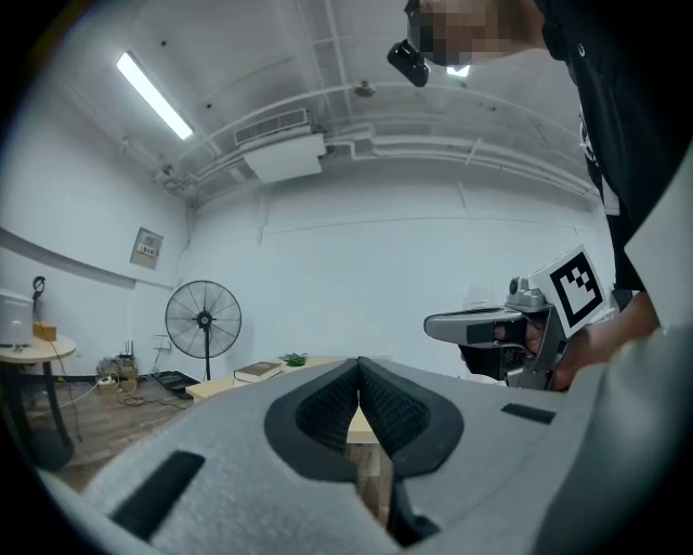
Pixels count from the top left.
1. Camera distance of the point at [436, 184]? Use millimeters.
1787mm.
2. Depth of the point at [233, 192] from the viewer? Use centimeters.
Looks like 218.5cm.
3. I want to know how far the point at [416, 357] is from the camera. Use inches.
Looks like 54.6in.
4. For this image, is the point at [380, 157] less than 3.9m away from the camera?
Yes
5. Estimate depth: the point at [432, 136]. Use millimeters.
Its depth is about 1281mm.
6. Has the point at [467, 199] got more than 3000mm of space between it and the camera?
No
